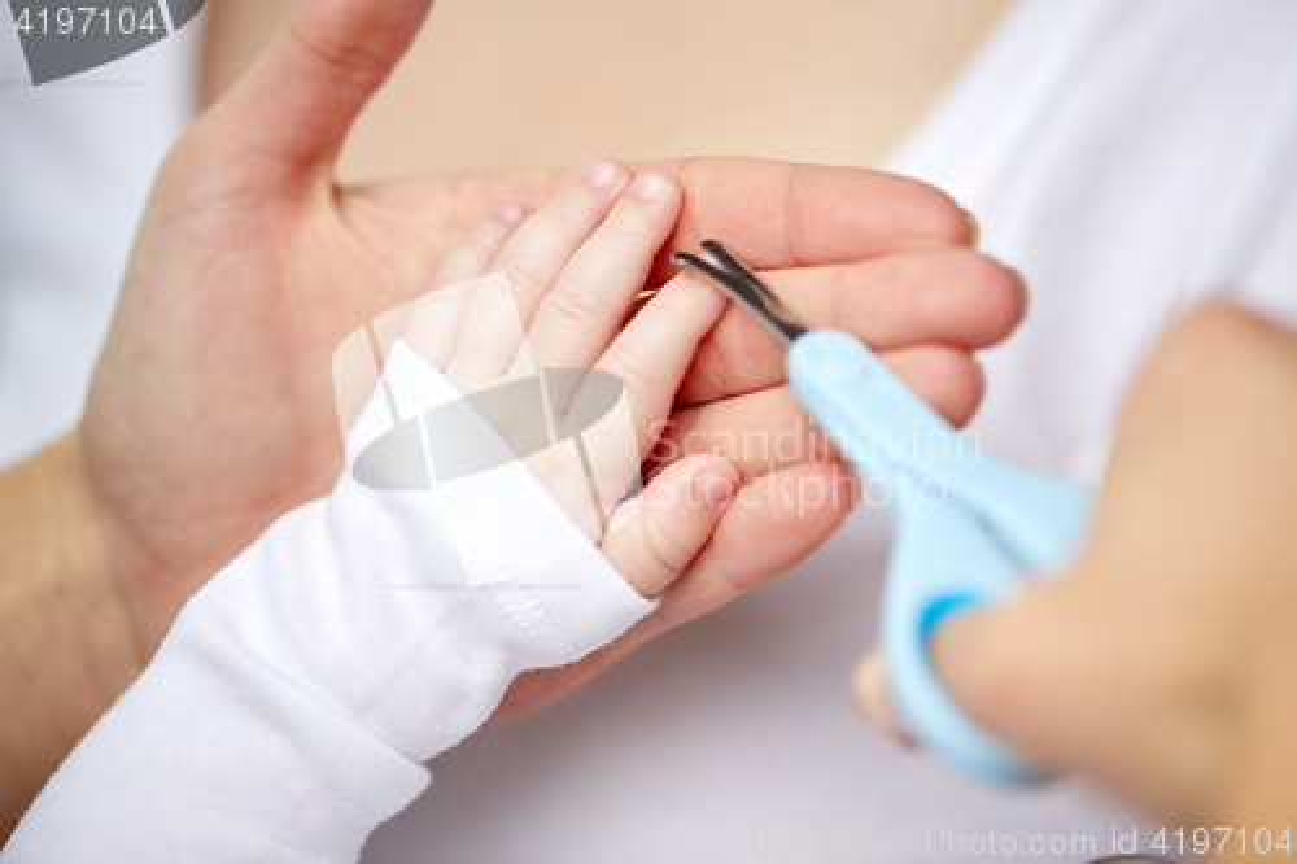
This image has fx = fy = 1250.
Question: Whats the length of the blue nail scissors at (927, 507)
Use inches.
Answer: About 3.0 inches

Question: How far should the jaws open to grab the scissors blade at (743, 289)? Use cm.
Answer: About 0.5 centimetres

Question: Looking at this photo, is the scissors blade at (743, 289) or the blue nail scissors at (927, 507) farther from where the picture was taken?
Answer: The scissors blade

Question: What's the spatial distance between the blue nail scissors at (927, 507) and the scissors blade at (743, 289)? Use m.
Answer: About 0.057 metres

